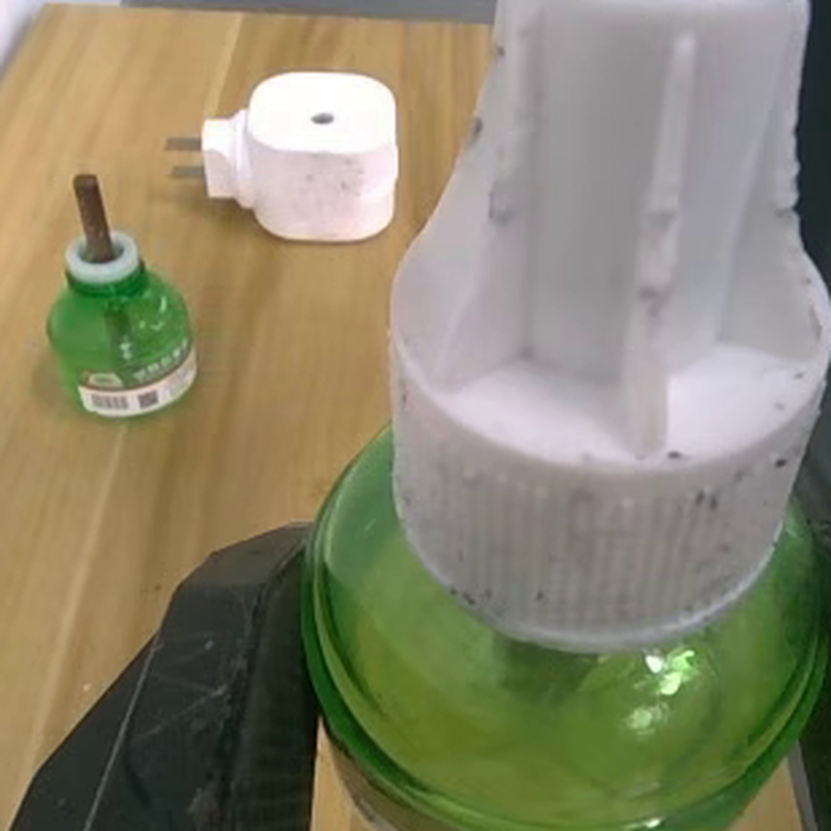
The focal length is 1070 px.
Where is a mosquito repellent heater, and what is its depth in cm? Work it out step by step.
Pixel: (297, 154)
Edge pixels: (200, 157), (396, 157)
Span in pixels = 396 - 200 = 196 px
Physical span ≈ 7.6 cm
Depth = focal length × physical span / span in pixels = 1070 × 7.6 / 196 = 41.5 cm
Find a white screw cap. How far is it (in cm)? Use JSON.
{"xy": [638, 262], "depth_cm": 5.7}
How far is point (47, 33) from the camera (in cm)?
50.0
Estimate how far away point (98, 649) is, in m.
0.286
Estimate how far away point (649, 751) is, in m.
0.072
